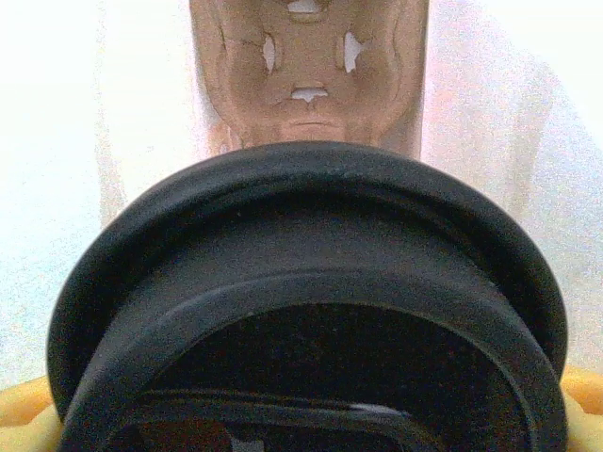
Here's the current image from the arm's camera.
Compare the spot at pixel 102,167 with the brown cup carrier located at 306,65: which one is closer to the camera? It's the brown cup carrier located at 306,65.
whats closer to the camera the black lid located at 301,245 or the spot at pixel 6,233 The black lid located at 301,245 is closer to the camera.
Which object has the greater depth, the spot at pixel 8,133 or the spot at pixel 324,218? That's the spot at pixel 8,133.
How far off is the brown cup carrier located at 306,65 from the black lid located at 301,245? No need to be exact. Roughly 5 inches in a straight line.
So how far away from us is the spot at pixel 18,93 in this picture? No need to be exact. 9 inches, roughly.
